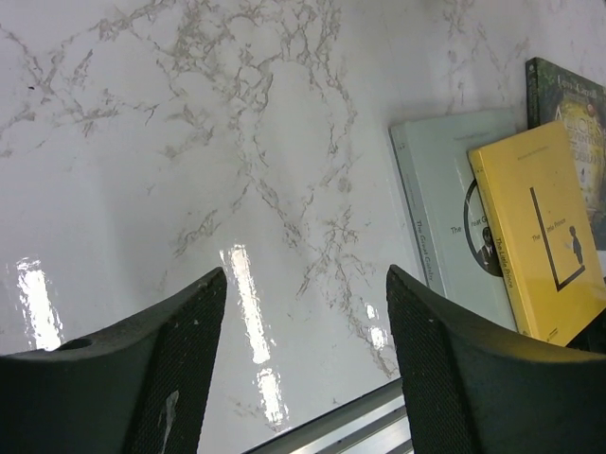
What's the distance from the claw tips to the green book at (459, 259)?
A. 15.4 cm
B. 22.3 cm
B. 22.3 cm
